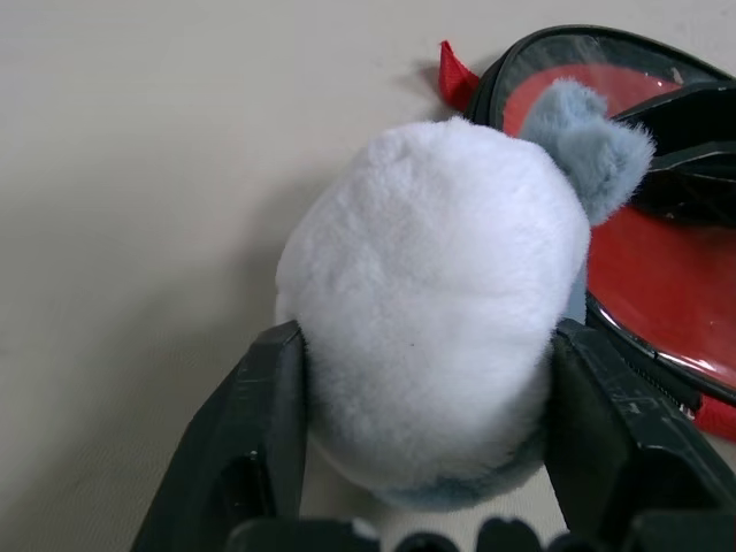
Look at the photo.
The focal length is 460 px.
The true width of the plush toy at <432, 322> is 5.8 cm.
